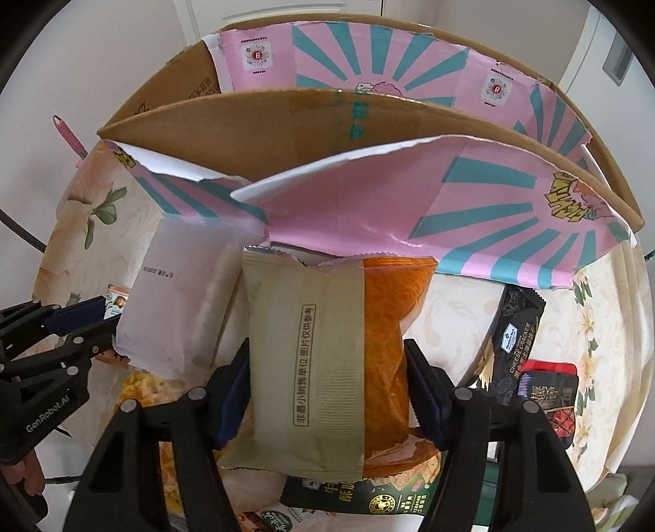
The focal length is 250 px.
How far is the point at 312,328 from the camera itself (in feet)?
0.276

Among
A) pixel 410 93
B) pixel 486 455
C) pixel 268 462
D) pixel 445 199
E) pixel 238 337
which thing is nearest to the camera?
pixel 486 455

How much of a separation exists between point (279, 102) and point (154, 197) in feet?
0.357

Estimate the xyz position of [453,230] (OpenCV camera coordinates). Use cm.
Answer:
(6.0, -2.4, 10.9)

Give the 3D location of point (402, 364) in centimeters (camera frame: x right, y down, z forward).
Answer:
(2.7, 3.1, 8.5)

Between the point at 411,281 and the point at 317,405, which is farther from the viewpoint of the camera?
the point at 411,281

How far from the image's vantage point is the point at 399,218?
0.108 meters

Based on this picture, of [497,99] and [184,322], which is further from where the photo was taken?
[497,99]

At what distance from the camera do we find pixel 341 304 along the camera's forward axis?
0.088 metres

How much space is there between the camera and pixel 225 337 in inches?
5.22

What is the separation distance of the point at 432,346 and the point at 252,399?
99mm

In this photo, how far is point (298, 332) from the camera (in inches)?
3.32

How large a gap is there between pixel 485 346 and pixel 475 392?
0.244 feet

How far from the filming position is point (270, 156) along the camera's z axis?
82 millimetres

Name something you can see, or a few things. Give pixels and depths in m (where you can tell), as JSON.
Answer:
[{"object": "black cracker packet", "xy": [517, 340], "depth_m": 0.119}, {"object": "red-and-black packet", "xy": [548, 392]}, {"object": "orange bag", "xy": [389, 327], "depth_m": 0.083}, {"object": "cardboard box", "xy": [311, 123], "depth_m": 0.067}, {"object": "green packet", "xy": [380, 497]}, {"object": "beige packet", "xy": [307, 348], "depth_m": 0.080}]

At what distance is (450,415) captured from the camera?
0.063 metres

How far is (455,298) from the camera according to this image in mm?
138

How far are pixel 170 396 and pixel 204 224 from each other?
3.89 inches
